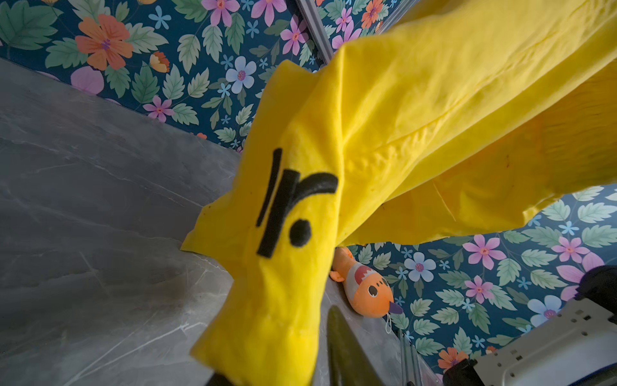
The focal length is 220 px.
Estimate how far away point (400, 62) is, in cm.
8.5
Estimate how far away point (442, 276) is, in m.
0.67
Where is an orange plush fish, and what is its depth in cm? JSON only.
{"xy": [367, 288], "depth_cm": 51.4}
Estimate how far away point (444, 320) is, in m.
0.66
